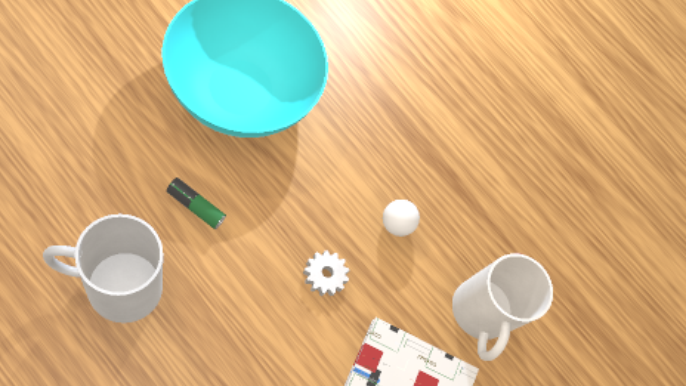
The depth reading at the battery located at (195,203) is 0.766 m.
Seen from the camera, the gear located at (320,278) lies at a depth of 0.775 m.
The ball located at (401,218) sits 0.799 m from the camera.
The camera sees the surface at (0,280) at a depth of 0.700 m.
